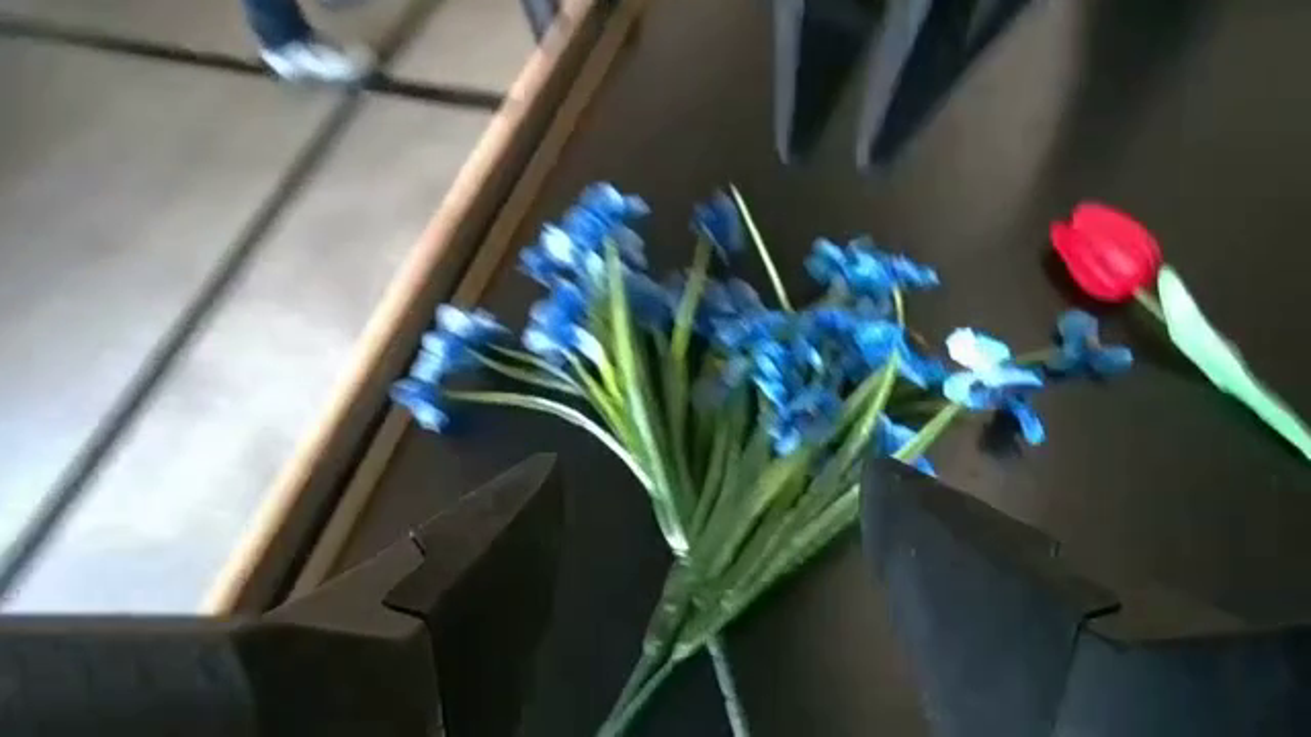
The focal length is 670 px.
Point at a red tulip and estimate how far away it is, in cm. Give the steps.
Location: (1109, 248)
Edge pixels: (1075, 207), (1137, 289)
Span in pixels = √((1137 − 1075)² + (289 − 207)²) = 103 px
True span ≈ 4.9 cm
Depth = focal length × true span / span in pixels = 670 × 4.9 / 103 = 31.9 cm
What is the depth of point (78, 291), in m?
1.77
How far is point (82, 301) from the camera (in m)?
1.75
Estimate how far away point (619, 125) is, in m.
0.43
